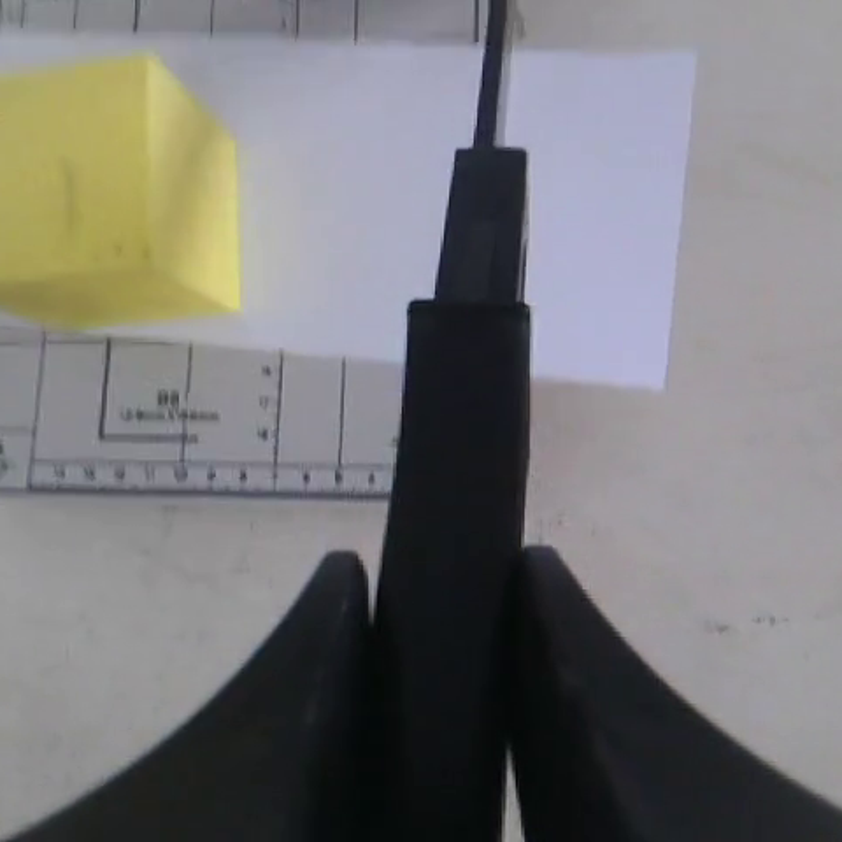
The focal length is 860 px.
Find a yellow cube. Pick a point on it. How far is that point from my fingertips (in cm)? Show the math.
Where the fingertips would meet: pixel (433, 616), depth ≈ 12.0 cm
Yellow cube: pixel (86, 195), depth ≈ 21.1 cm
Forward = object depth - fingertip depth = 21.1 - 12.0 = 9.1 cm
Right of the fingertips ≈ -8.5 cm
Down from the fingertips ≈ -7.8 cm
Straight-line distance = sqrt(forward^2 + right^2 + down^2) = sqrt(9.1^2 + (-8.5)^2 + (-7.8)^2) = 14.7 cm
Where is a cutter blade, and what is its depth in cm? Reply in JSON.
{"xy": [458, 423], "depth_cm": 10.3}
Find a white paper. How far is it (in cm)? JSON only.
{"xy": [355, 176], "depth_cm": 26.4}
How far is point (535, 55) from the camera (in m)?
0.26
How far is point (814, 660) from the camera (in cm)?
25.7
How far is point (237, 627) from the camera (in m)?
0.29
